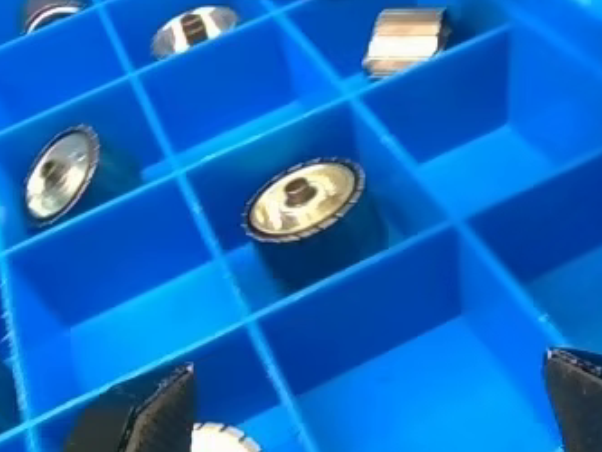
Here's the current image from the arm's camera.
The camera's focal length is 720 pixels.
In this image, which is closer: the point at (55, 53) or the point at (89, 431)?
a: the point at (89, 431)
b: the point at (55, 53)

a

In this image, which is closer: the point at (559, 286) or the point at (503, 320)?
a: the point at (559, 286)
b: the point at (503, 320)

b

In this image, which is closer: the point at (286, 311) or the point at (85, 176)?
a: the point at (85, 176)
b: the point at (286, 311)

b

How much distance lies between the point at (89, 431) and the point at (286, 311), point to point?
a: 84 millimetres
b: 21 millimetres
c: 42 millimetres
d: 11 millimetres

a

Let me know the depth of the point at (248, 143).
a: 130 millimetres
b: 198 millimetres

b

